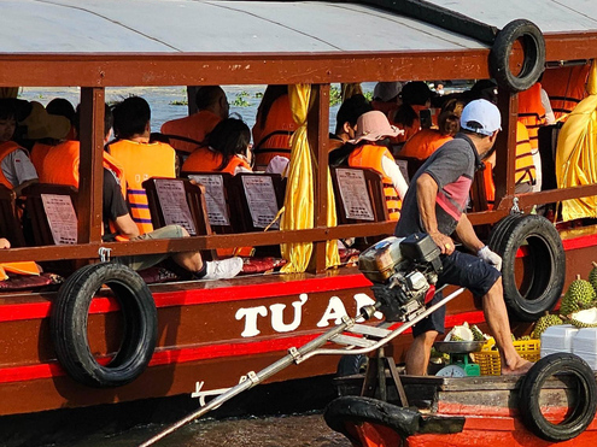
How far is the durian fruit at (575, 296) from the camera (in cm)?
1253.6
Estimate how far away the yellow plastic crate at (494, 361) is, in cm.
1195.1
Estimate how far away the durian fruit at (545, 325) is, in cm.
1278.2
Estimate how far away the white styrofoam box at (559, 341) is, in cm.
1174.9
